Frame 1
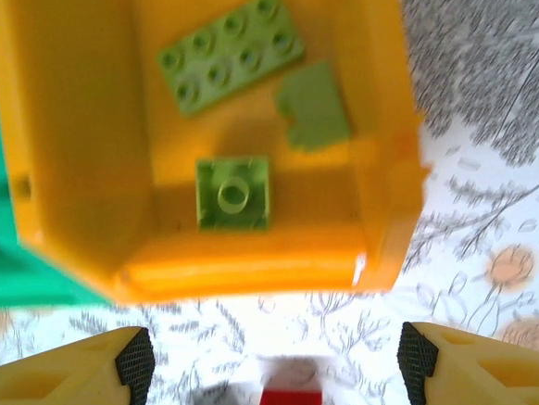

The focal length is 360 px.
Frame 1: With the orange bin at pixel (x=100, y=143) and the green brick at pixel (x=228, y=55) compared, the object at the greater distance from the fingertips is the green brick.
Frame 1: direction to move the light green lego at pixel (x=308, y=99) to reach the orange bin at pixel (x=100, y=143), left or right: left
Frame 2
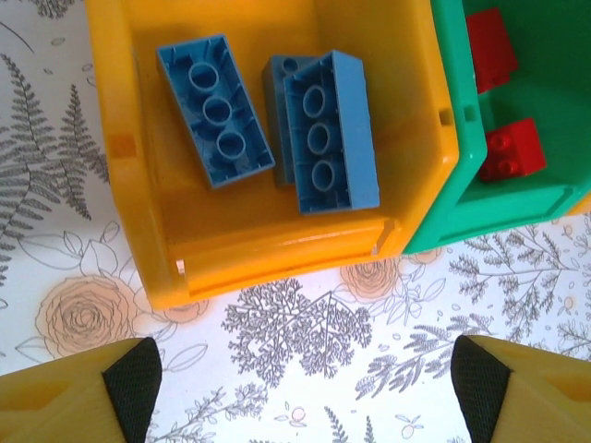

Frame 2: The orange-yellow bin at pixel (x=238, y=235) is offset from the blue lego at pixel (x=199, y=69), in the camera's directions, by 1.9 centimetres to the right, 7.3 centimetres down and 1.0 centimetres back.
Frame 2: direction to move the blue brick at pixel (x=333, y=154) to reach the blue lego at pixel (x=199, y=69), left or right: left
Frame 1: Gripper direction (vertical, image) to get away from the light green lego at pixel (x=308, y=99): down.
